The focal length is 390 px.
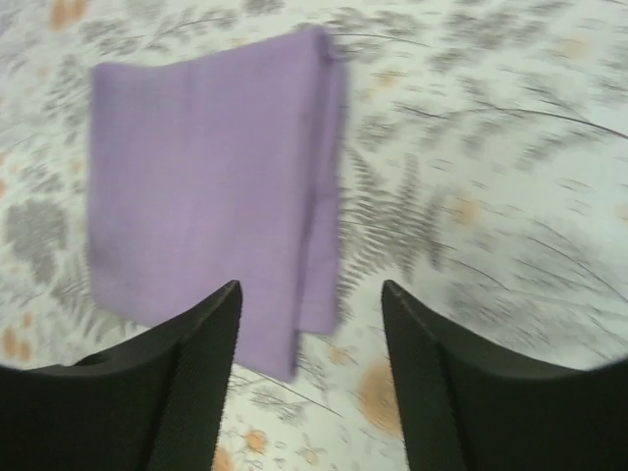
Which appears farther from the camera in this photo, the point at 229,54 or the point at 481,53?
the point at 229,54

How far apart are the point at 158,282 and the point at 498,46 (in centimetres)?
30.4

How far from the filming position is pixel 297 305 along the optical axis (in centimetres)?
26.9

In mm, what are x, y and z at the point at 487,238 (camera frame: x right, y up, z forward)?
(95, 1, 211)

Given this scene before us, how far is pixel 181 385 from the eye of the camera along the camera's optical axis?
0.270ft

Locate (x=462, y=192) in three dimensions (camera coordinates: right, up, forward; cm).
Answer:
(8.4, 2.7, 21.8)

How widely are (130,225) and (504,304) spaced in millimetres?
305

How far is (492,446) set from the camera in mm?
61

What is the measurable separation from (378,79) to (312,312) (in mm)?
159

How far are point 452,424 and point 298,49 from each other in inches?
10.35

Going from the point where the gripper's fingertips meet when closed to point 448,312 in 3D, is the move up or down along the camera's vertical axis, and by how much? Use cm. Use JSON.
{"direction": "down", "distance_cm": 2.3}

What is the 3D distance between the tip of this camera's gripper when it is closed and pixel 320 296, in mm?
114

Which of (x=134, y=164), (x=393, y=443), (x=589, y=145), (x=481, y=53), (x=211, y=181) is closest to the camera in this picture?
(x=589, y=145)

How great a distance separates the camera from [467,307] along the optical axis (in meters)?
0.216

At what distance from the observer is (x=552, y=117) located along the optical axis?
0.644ft

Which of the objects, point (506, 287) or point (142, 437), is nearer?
point (142, 437)

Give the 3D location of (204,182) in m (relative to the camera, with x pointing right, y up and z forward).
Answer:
(-0.087, 0.046, 0.305)

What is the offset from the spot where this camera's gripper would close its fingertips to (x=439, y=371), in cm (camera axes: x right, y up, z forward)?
(2.7, -0.8, -6.9)

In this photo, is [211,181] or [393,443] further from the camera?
[211,181]

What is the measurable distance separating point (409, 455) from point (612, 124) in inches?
7.17

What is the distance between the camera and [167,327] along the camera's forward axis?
0.098m

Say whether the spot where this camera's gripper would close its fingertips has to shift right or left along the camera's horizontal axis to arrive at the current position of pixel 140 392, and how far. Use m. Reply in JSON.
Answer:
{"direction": "left", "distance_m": 0.028}

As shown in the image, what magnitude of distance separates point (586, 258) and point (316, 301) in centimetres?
15.6

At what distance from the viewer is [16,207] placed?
0.486m

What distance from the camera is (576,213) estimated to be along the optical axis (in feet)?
0.625

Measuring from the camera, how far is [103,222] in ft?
1.178

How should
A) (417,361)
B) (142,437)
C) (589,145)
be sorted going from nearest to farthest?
(142,437) → (417,361) → (589,145)
